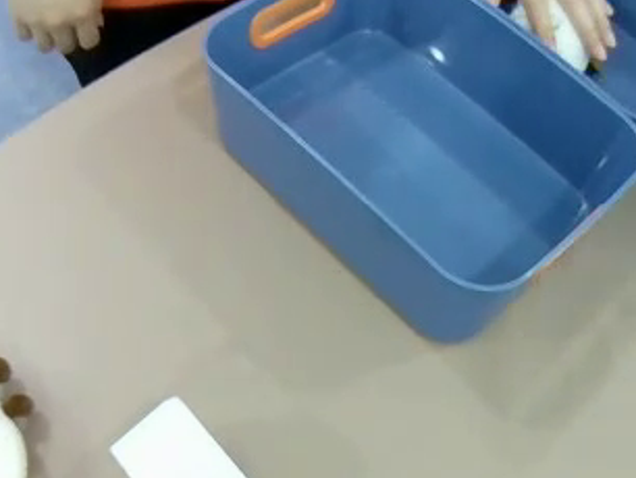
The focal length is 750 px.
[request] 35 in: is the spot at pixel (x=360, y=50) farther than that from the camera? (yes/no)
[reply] no
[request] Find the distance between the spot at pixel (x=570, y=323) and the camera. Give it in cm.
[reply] 51.6 cm
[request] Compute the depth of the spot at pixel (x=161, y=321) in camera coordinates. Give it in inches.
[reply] 19.5 in
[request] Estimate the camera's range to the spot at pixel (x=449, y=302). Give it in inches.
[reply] 17.2 in
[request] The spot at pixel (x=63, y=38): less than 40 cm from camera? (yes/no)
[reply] no
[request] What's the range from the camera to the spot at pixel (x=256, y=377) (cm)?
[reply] 47.9 cm
